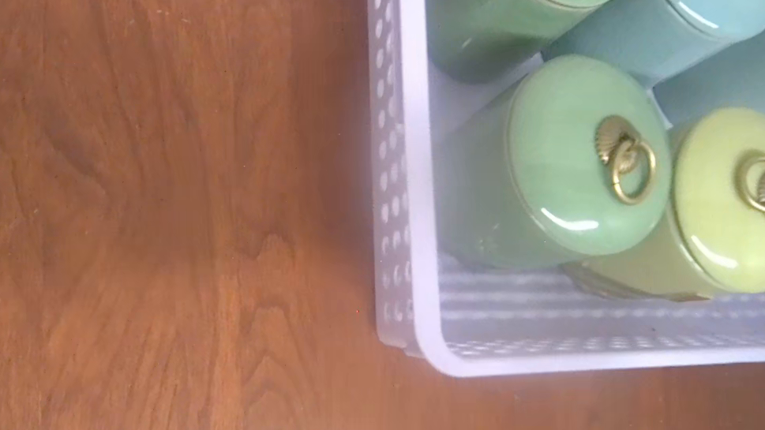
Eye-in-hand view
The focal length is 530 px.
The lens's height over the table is 10.1 inches.
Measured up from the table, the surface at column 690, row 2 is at 3.3 inches.
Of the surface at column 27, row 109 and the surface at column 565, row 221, the surface at column 27, row 109 is lower.
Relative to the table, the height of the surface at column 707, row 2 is 3.4 inches.
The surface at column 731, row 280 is 3.3 inches above the table.
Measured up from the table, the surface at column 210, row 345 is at 0.0 inches.
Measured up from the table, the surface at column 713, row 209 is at 3.5 inches.
